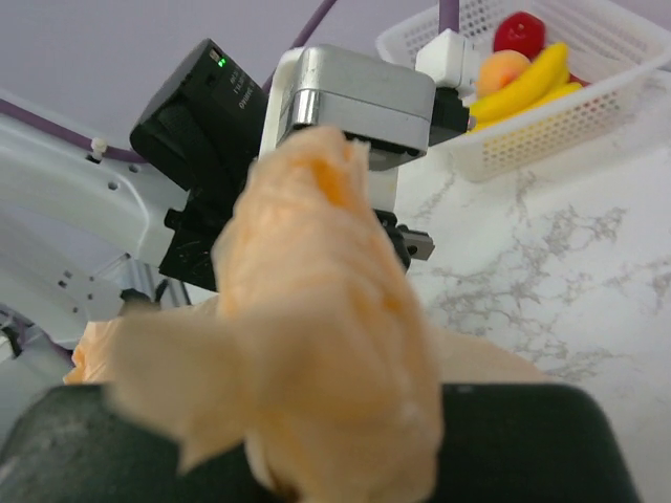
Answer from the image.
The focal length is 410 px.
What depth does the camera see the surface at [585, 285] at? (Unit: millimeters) 404 millimeters or so.
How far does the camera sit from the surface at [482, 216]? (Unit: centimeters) 50.2 centimeters from the camera.
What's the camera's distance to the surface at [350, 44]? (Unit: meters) Somewhere near 0.720 meters.
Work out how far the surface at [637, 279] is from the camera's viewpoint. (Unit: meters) 0.388 meters from the camera.
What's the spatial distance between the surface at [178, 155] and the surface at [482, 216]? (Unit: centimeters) They're about 38.9 centimeters apart.
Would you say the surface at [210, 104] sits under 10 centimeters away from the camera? No
